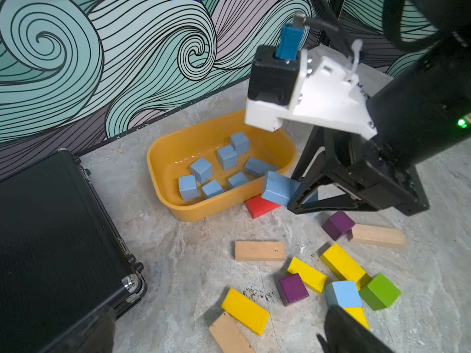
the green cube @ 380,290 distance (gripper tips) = 283 mm.
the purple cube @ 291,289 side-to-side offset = Right by 96 mm.
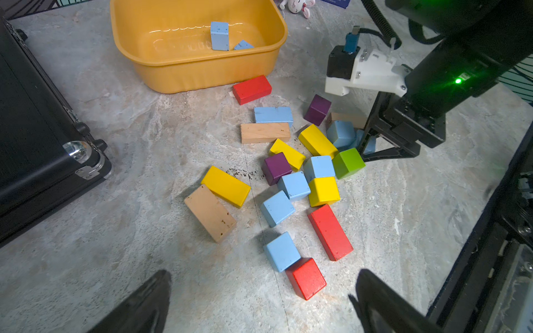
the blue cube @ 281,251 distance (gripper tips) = 118 mm.
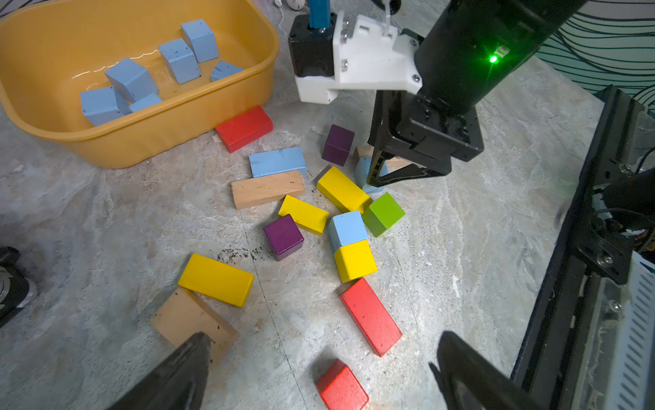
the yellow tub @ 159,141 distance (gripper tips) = 247 mm.
